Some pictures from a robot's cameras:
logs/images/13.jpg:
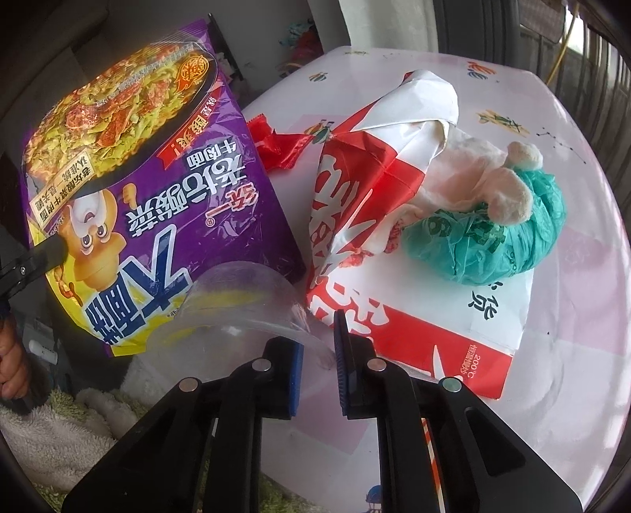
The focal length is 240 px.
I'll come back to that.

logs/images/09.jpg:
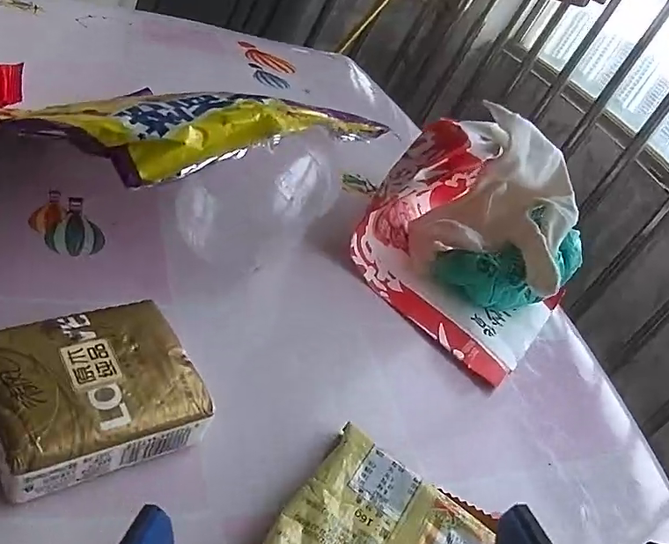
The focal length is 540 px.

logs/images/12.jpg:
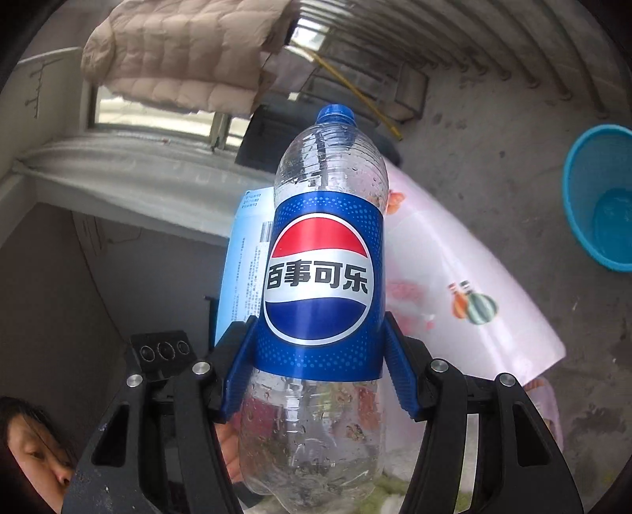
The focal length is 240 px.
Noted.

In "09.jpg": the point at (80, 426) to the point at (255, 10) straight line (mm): 1049
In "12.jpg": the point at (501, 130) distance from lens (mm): 584
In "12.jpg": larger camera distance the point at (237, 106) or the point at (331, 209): point at (237, 106)
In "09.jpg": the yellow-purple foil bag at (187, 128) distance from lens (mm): 187
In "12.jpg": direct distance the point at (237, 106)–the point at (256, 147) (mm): 310
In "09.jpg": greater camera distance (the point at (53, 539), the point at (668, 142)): point at (668, 142)
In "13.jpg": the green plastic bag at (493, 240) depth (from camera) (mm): 85
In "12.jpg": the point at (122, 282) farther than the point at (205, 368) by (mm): 2105
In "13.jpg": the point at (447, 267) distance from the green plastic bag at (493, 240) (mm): 25
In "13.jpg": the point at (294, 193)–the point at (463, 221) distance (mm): 144
